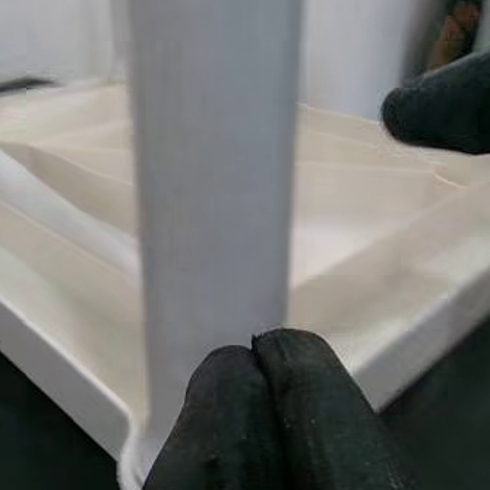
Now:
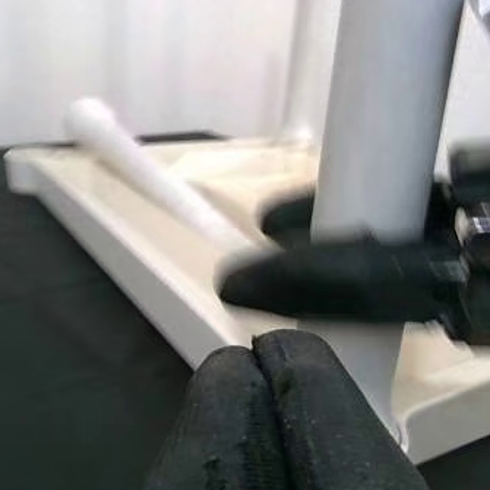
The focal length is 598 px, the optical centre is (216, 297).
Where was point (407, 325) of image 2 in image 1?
moved
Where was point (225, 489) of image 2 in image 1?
on the gripper
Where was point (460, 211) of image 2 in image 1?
moved
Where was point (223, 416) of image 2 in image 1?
on the gripper
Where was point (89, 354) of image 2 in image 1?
out of view
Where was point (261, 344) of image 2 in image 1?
on the gripper
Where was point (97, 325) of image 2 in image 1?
out of view
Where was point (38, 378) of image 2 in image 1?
out of view
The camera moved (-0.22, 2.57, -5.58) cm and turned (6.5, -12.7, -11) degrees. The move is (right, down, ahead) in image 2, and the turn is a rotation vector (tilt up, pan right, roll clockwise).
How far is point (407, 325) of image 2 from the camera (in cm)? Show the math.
In image 1: it moved, so can't triangulate
Estimated depth ~ 18.0 cm
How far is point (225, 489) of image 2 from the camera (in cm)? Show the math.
In image 1: it moves with the camera, so can't triangulate
Estimated depth ~ 6.2 cm
